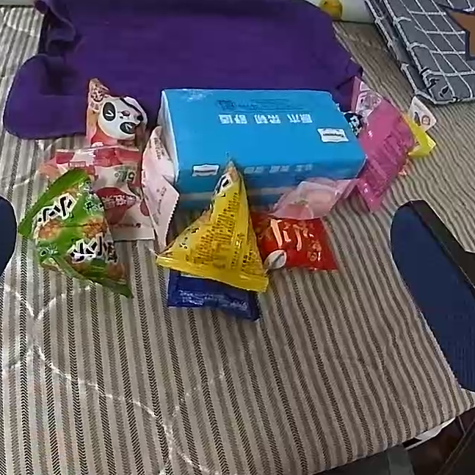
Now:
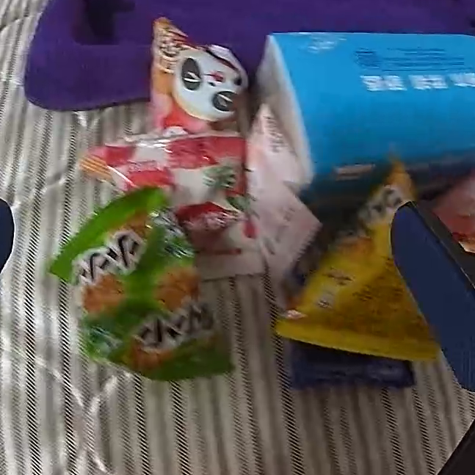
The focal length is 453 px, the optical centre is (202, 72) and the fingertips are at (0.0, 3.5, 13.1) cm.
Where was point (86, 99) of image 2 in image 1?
[45, 131]
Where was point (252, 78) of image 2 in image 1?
[152, 118]
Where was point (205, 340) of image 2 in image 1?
[112, 268]
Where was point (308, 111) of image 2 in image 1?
[179, 135]
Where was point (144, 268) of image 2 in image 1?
[74, 215]
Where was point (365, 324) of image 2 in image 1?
[210, 259]
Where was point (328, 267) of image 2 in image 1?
[189, 226]
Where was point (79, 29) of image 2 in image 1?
[42, 86]
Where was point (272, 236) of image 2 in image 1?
[156, 210]
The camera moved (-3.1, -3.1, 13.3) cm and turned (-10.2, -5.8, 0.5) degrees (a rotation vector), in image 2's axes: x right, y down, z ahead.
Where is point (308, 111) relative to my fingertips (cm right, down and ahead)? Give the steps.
Same point in image 1: (179, 135)
Lens distortion: small
Corrected for the turn = (179, 135) rotated by (10.2, 5.8, -0.5) degrees = (225, 54)
Shift in x = 225 - 308 = -83 px
Pixels from centre = 225 - 202 = 23 px
Depth = (focal length * move right - pixels from centre * move ahead) / shift = (453 * (-3.1) - 23 * 13.3) / (-83) = (-1404.3 - 305.9) / (-83) = -1710.2 / (-83) = 20.6 cm
Right of the camera = (x - centre x) * depth / focal length = (308 - 202) * 20.6 / 453 = 4.8 cm
Down from the camera = (y - centre y) * depth / focal length = (111 - 72) * 20.6 / 453 = 1.8 cm
From the fingertips = (right, down, depth) - fingertips = (4.8, 1.8, 20.6) - (0.0, 3.5, 13.1) = (4.8, -1.7, 7.5) cm
Between the fingers? no
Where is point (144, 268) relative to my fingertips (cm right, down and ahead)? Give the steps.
Same point in image 1: (74, 215)
Lens distortion: large, but it has little effect on this depth
Corrected for the turn = (74, 215) rotated by (10.2, 5.8, -0.5) degrees = (127, 129)
Shift in y = 129 - 268 = -139 px
Pixels from centre = 129 - 72 = 57 px
Depth = (focal length * move down - pixels from centre * move ahead) / shift = (453 * (-3.1) - 57 * 13.3) / (-139) = (-1404.3 - 758.1) / (-139) = -2162.4 / (-139) = 15.6 cm
Right of the camera ~ -2.1 cm
Down from the camera ~ 7.2 cm
From the fingertips = (right, down, depth) - fingertips = (-2.1, 7.2, 15.6) - (0.0, 3.5, 13.1) = (-2.1, 3.7, 2.5) cm
Between the fingers? no
